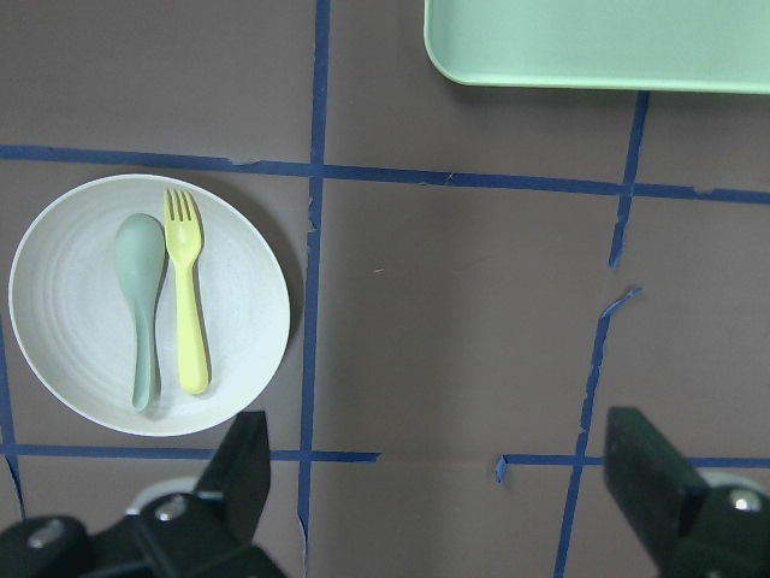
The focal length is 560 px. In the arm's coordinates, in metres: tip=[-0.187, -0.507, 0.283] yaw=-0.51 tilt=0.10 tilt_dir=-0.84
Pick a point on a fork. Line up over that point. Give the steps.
Fork: at (181, 211)
Spot straight below the gripper: (382, 251)
Gap right in the image ≈ -0.146 m
Gap up in the image ≈ 0.035 m
Image right, in the arm's axes = (cos(yaw), sin(yaw)) = (cos(-0.51), sin(-0.51)) = (0.873, -0.488)
Image up, in the arm's axes = (-sin(yaw), cos(yaw)) = (0.488, 0.873)
Move = gap right * image right + gap up * image up = -0.146 * (0.873, -0.488) + 0.035 * (0.488, 0.873) = (-0.110, 0.102) m
Target = tip + move = (-0.187, -0.507) + (-0.110, 0.102) = (-0.297, -0.405) m
Length of the move = sqrt((-0.110)^2 + 0.102^2) = 0.150 m
Lined up to begin with (within 0.02 m)? 0.150 >= 0.02, so no
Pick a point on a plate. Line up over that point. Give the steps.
Plate: at (70, 318)
Spot straight below the gripper: (382, 251)
Gap right in the image ≈ -0.238 m
Gap up in the image ≈ -0.044 m
Image right, in the arm's axes = (cos(yaw), sin(yaw)) = (cos(-0.51), sin(-0.51)) = (0.873, -0.488)
Image up, in the arm's axes = (-sin(yaw), cos(yaw)) = (0.488, 0.873)
Move = gap right * image right + gap up * image up = -0.238 * (0.873, -0.488) + (-0.044) * (0.488, 0.873) = (-0.229, 0.078) m
Target = tip + move = (-0.187, -0.507) + (-0.229, 0.078) = (-0.416, -0.429) m
Length of the move = sqrt((-0.229)^2 + 0.078^2) = 0.242 m
Lined up to begin with (within 0.02 m)? 0.242 >= 0.02, so no
